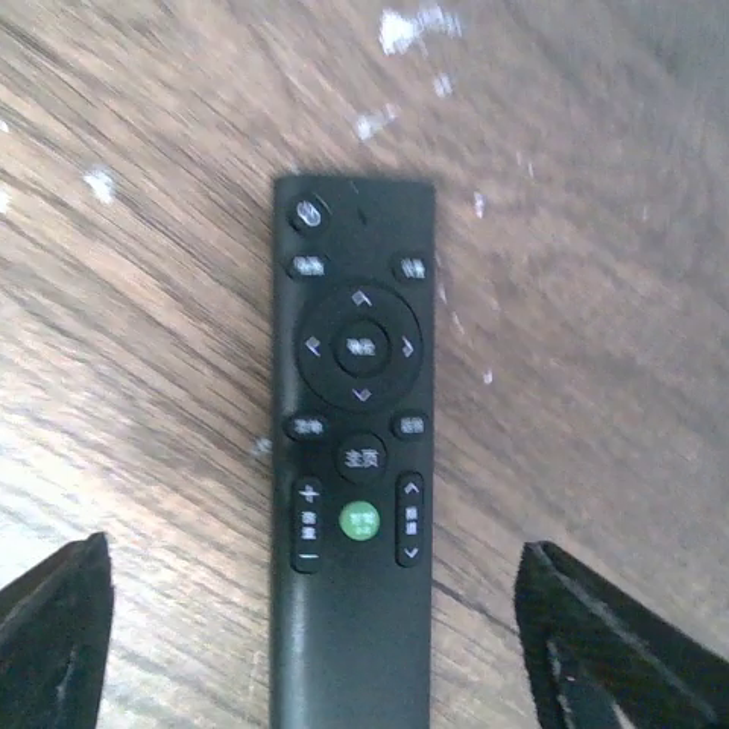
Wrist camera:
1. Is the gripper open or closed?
Open
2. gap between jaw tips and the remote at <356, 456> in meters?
Approx. 0.042 m.
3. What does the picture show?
A black remote control with Chinese-labelled buttons, one of them green, lies on a brown wood-grain surface with white specks.
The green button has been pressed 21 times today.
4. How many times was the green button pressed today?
21 times
